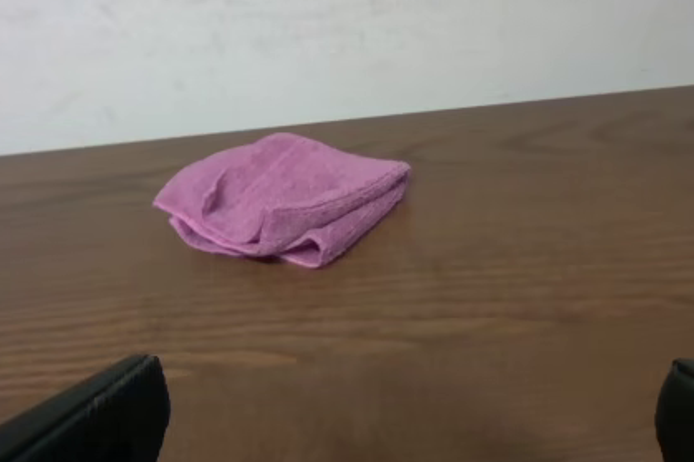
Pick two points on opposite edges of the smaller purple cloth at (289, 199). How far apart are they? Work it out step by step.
Physical size ≈ 17.8 cm
Opposite edges: (171, 180), (384, 215)
Size in the image = √((384 - 171)² + (215 - 180)²) = 216 px
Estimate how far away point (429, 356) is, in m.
0.319
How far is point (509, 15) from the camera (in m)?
0.620
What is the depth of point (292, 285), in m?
0.382
